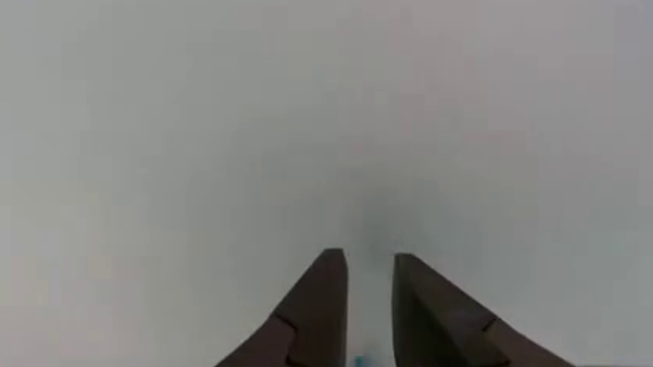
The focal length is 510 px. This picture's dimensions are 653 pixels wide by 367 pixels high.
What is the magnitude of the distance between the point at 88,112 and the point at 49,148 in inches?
0.54

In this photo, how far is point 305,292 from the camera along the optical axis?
8.2cm

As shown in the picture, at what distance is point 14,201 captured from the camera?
0.125m

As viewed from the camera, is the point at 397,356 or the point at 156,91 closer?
the point at 397,356

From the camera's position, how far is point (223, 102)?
0.118 metres

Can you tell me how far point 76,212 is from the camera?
0.124 meters

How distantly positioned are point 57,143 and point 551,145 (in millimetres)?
116

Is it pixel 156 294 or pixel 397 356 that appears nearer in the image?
pixel 397 356

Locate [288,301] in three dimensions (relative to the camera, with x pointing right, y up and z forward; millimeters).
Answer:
(-6, -18, 79)

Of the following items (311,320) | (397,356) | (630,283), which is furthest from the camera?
(630,283)

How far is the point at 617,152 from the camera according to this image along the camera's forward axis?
0.371 feet

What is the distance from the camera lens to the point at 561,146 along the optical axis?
0.373 ft

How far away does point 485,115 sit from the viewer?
4.49 inches

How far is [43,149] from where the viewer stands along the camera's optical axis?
0.403 feet

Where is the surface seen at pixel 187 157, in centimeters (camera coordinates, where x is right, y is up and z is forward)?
(-3.3, 0.6, 12.1)

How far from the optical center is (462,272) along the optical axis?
0.119m

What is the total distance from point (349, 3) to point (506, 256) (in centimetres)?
6.8

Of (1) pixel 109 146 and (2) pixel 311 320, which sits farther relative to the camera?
(1) pixel 109 146

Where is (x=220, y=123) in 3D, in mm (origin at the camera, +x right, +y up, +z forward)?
(-25, 14, 119)

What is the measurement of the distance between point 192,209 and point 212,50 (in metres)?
0.038

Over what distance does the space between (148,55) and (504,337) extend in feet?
0.316

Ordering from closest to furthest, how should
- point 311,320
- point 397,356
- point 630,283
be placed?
point 311,320, point 397,356, point 630,283
